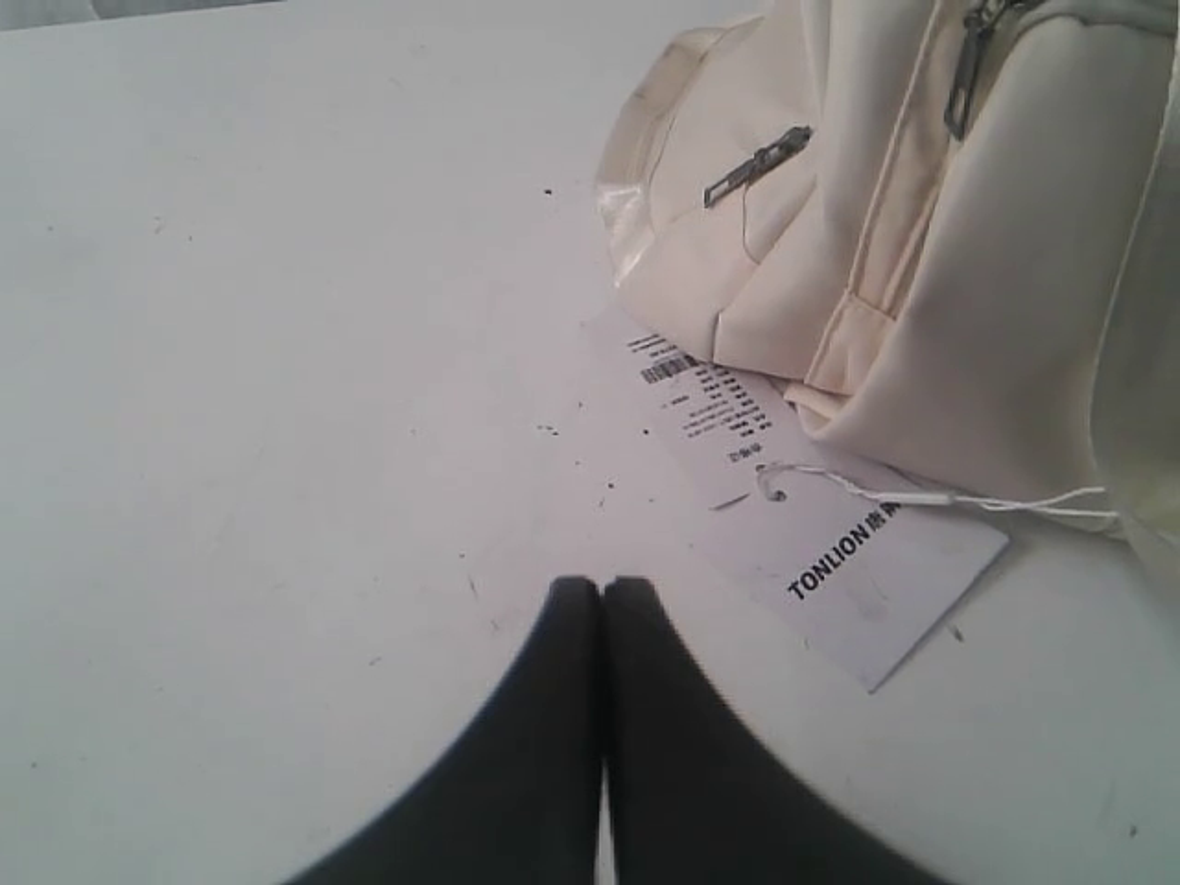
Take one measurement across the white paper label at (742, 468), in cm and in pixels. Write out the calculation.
Real span ≈ 13.4 cm
Opposite edges: (615, 374), (941, 616)
Apparent span = √((941 − 615)² + (616 − 374)²) = 406 px
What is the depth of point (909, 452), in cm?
24.1
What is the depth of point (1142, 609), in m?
0.237
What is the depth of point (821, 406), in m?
0.280
